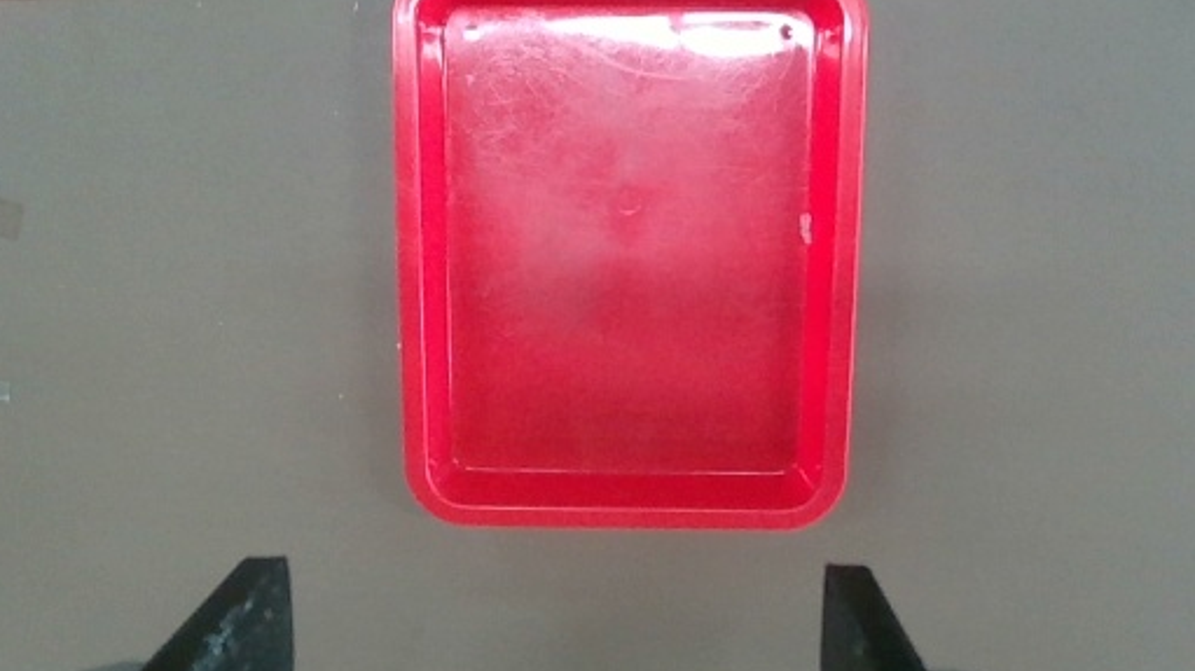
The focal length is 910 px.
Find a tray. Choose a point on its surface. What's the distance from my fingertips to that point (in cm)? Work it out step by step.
Where the fingertips would meet: at (566, 583), depth: about 16.4 cm
Tray: at (632, 132), depth: about 54.0 cm
Forward = object depth - fingertip depth = 54.0 - 16.4 = 37.6 cm
Right of the fingertips: about 1.5 cm
Down from the fingertips: about -13.2 cm
Distance = sqrt(forward^2 + right^2 + down^2) = sqrt(37.6^2 + 1.5^2 + (-13.2)^2) = 39.9 cm
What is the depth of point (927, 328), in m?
0.56
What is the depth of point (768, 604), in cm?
58.5
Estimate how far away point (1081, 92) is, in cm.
53.3
